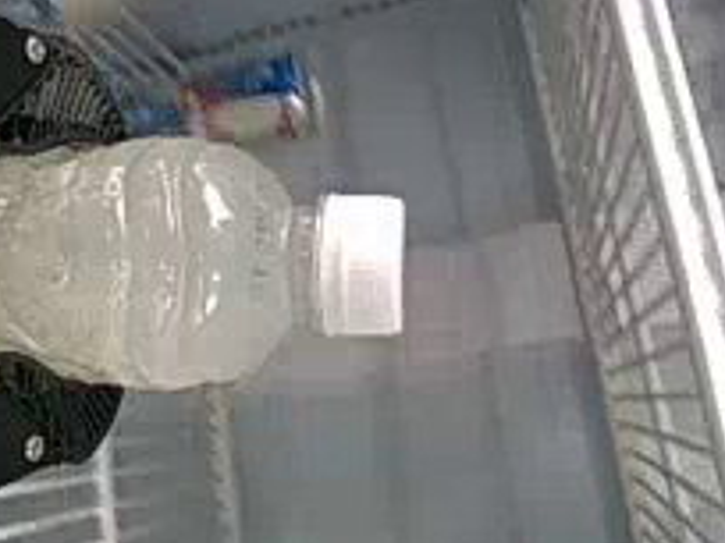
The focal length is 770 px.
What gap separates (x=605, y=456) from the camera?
1.750 ft

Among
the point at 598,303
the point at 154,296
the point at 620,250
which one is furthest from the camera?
the point at 598,303

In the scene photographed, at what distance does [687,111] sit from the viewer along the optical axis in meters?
0.209

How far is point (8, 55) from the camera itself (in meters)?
0.144

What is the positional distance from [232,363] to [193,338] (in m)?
0.011

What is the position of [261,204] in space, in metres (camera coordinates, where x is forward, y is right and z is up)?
(0.154, -0.020, 0.014)

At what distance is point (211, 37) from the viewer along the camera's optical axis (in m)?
0.597

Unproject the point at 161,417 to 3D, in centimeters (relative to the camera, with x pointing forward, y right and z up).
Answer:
(58.8, -15.1, -11.0)

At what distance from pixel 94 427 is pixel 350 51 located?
496mm

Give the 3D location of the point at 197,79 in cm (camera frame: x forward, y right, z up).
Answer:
(44.8, -9.6, 11.2)

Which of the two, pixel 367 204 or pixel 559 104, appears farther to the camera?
pixel 559 104

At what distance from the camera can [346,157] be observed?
60.4 centimetres

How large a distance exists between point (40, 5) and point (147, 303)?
0.214m

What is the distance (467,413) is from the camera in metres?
0.557

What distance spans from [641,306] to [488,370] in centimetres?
20.9

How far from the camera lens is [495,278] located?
54.8 centimetres

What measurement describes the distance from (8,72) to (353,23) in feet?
1.616

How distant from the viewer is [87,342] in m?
0.145

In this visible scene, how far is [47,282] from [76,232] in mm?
11

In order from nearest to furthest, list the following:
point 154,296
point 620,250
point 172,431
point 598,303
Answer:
point 154,296 → point 620,250 → point 598,303 → point 172,431

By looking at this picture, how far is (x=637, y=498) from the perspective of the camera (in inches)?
19.42

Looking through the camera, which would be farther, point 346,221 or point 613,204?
point 613,204

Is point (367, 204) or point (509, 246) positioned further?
point (509, 246)
